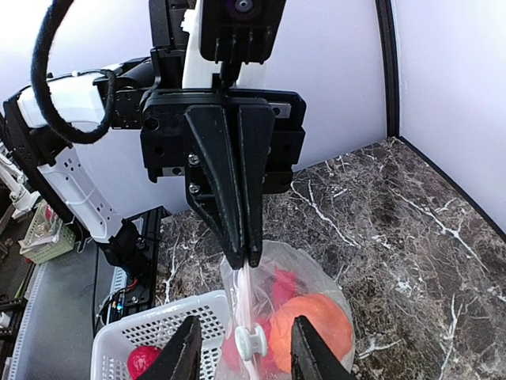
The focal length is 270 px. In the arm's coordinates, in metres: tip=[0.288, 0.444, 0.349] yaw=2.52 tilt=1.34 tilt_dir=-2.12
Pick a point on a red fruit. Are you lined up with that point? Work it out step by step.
Red fruit: at (143, 356)
Going straight down, the gripper lands at: (260, 345)
Offset right in the picture ≈ -0.240 m
Offset up in the picture ≈ 0.063 m (as if seen from straight overhead; perspective puts the point's pixel below the landing spot)
Picture right, in the arm's axes = (cos(yaw), sin(yaw)) = (cos(2.52), sin(2.52)) = (-0.813, 0.582)
Picture up, in the arm's axes = (-sin(yaw), cos(yaw)) = (-0.582, -0.813)
Move = offset right × picture right + offset up × picture up = -0.240 × (-0.813, 0.582) + 0.063 × (-0.582, -0.813) = (0.158, -0.191) m
New position = tip + move = (0.288, 0.444) + (0.158, -0.191) = (0.446, 0.253) m
Distance to move = √(0.158² + (-0.191)²) = 0.248 m
Lined up (within 0.02 m)? 0.248 ≥ 0.02, so no
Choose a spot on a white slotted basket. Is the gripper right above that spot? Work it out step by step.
White slotted basket: at (150, 328)
Going straight down, the gripper lands at: (260, 345)
Offset right in the picture ≈ -0.232 m
Offset up in the picture ≈ 0.111 m
Picture right, in the arm's axes = (cos(yaw), sin(yaw)) = (cos(2.52), sin(2.52)) = (-0.813, 0.582)
Picture up, in the arm's axes = (-sin(yaw), cos(yaw)) = (-0.582, -0.813)
Move = offset right × picture right + offset up × picture up = -0.232 × (-0.813, 0.582) + 0.111 × (-0.582, -0.813) = (0.124, -0.225) m
New position = tip + move = (0.288, 0.444) + (0.124, -0.225) = (0.412, 0.219) m
Distance to move = √(0.124² + (-0.225)²) = 0.257 m
Lined up (within 0.02 m)? 0.257 ≥ 0.02, so no
